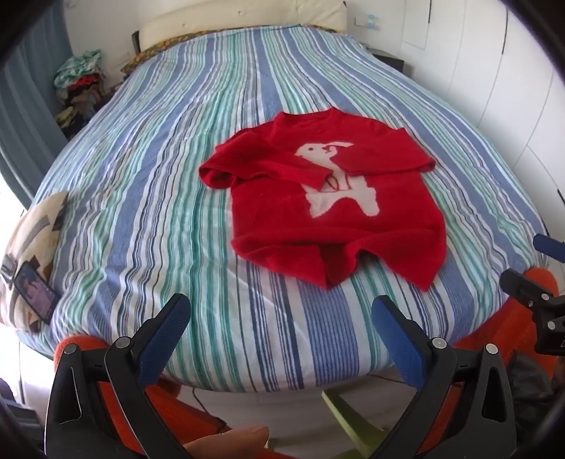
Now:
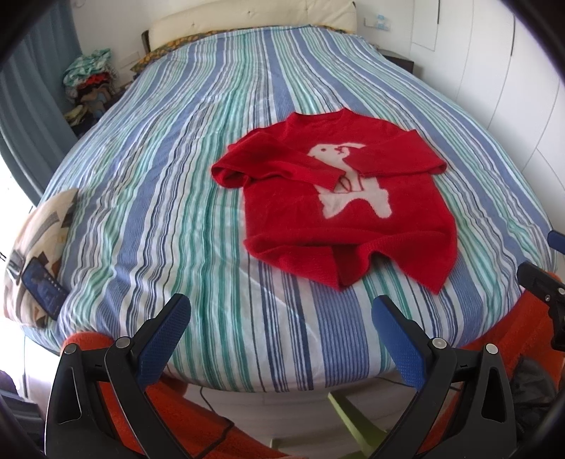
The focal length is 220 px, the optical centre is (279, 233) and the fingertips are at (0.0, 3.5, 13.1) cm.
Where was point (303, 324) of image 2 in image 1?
[291, 323]
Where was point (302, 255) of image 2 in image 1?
[289, 254]
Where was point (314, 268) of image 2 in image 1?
[301, 267]
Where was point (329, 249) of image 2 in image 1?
[316, 248]
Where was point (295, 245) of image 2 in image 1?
[282, 245]
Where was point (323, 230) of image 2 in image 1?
[310, 229]
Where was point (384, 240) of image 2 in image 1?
[372, 238]
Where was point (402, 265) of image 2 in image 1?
[390, 263]
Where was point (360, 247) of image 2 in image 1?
[348, 245]
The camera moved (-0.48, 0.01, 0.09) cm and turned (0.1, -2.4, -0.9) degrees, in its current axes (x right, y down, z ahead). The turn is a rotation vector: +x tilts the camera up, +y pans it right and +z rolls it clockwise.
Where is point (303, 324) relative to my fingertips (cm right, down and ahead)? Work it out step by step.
In image 1: (291, 323)
Lens distortion: small
With the camera's turn undone = (291, 323) rotated by (-0.1, 2.4, 0.9) degrees = (299, 324)
Shift in x = 299 - 303 = -4 px, too small to triangulate
Depth ≈ 22.8 cm
Right of the camera ≈ 2.7 cm
Down from the camera ≈ 10.0 cm
From the fingertips = (right, down, depth) - fingertips = (2.7, 10.0, 22.8) - (0.0, 3.5, 13.1) = (2.7, 6.5, 9.7) cm
Between the fingers? no
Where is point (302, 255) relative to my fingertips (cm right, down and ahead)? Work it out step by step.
In image 1: (289, 254)
Lens distortion: small
With the camera's turn undone = (289, 254) rotated by (-0.1, 2.4, 0.9) degrees = (298, 255)
Shift in x = 298 - 302 = -4 px, too small to triangulate
Depth ≈ 26.1 cm
Right of the camera = (x - centre x) · depth / focal length = (302 - 279) · 26.1 / 220 = 2.7 cm
Down from the camera = (y - centre y) · depth / focal length = (255 - 233) · 26.1 / 220 = 2.6 cm
From the fingertips = (right, down, depth) - fingertips = (2.7, 2.6, 26.1) - (0.0, 3.5, 13.1) = (2.7, -0.9, 13.0) cm
Between the fingers? no
